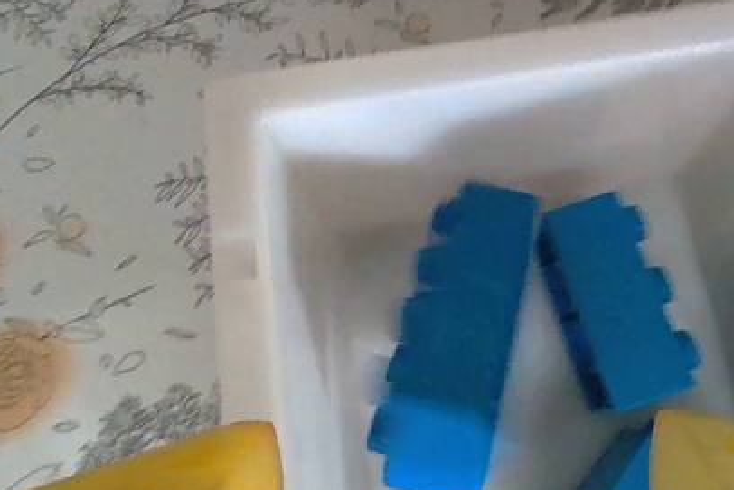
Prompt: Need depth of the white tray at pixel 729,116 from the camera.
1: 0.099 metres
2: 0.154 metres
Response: 2

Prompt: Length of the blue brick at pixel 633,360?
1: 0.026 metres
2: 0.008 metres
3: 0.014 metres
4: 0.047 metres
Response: 4

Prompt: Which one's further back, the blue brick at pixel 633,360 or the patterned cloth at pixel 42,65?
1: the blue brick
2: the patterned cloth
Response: 2

